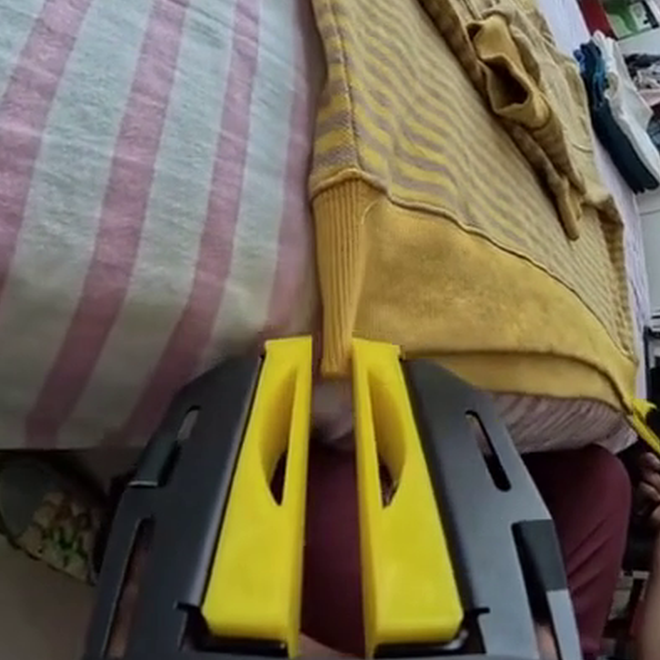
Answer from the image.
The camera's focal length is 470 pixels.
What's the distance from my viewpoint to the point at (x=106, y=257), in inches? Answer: Around 5.0 in.
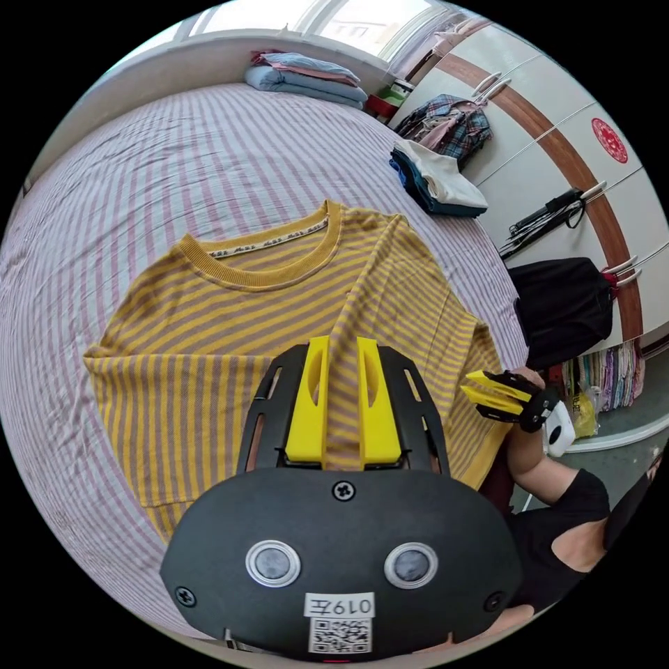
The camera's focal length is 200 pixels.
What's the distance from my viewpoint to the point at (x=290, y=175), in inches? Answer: Around 12.1 in.
